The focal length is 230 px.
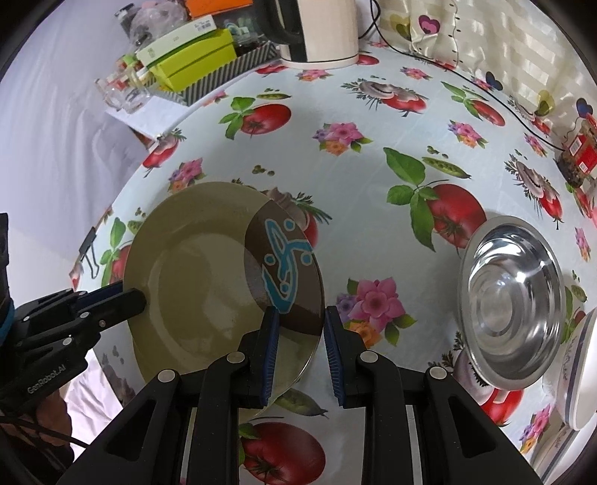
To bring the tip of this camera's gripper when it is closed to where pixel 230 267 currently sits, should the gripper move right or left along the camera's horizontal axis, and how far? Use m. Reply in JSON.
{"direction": "left", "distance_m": 0.043}

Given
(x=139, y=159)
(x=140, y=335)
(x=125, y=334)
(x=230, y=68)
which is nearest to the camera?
(x=140, y=335)

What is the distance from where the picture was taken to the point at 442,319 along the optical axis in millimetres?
141

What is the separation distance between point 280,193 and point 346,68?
0.280 meters

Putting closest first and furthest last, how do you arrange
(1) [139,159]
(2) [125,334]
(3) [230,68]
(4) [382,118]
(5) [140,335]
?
1. (5) [140,335]
2. (2) [125,334]
3. (4) [382,118]
4. (3) [230,68]
5. (1) [139,159]

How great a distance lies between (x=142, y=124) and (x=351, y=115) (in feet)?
1.349

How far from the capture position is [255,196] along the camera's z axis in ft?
0.431

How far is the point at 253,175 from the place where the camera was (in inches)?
8.51

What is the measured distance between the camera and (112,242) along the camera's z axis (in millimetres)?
228

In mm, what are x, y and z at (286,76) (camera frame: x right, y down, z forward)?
(-19, -288, 291)

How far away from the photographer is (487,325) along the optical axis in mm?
130

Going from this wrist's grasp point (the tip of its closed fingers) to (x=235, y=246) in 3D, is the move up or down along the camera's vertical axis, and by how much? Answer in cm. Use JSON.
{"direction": "up", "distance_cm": 4.1}

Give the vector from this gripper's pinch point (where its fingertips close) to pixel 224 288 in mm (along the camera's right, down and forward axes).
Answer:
(-47, -15, 8)

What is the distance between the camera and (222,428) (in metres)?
0.045

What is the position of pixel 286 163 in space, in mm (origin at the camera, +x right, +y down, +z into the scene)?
(-11, -89, 214)

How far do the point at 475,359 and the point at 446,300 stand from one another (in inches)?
2.27

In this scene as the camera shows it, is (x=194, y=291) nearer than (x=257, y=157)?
Yes

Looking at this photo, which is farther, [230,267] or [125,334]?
[125,334]

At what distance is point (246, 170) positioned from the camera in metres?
0.221

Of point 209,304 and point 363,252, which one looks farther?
point 363,252

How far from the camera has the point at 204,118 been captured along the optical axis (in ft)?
0.913

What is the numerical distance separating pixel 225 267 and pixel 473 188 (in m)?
0.235

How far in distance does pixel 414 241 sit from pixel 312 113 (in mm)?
190

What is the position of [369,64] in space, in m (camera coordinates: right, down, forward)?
(0.125, -0.329, 0.284)

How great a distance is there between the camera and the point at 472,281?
0.476 ft

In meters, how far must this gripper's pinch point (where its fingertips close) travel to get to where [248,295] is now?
0.033

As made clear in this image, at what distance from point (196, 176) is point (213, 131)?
0.081m
